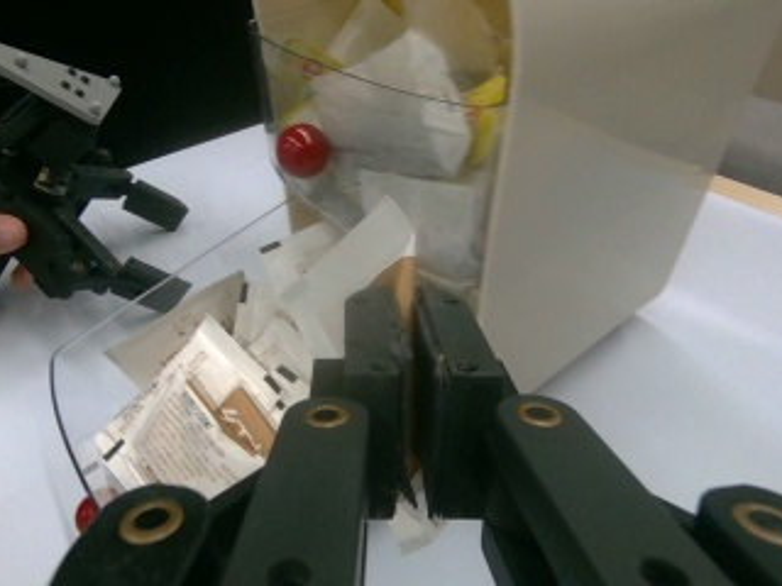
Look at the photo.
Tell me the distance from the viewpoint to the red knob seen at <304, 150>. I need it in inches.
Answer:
6.5 in
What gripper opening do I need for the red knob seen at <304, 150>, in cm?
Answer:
1.6 cm
